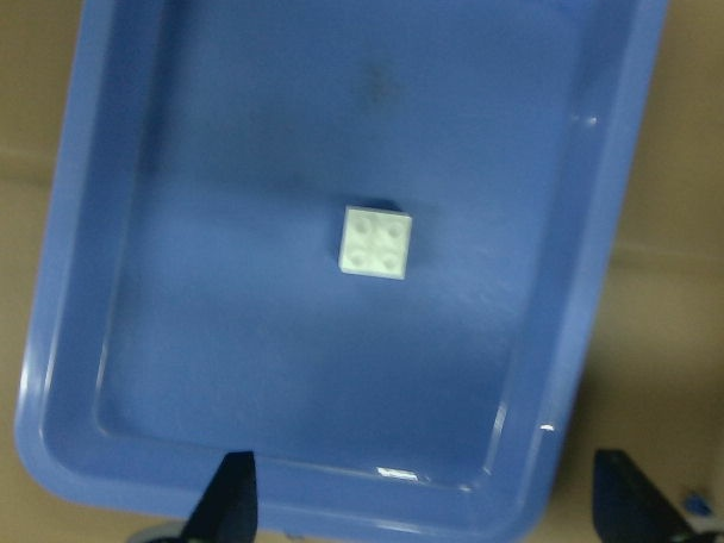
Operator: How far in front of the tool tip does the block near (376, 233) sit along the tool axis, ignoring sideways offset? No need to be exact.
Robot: 12 cm.
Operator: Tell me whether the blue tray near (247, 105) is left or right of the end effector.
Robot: Left.
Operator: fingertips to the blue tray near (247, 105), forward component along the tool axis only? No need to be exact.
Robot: 14 cm.
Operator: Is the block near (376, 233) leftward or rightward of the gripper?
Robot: Left.
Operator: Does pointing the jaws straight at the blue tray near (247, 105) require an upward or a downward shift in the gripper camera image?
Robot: Up.
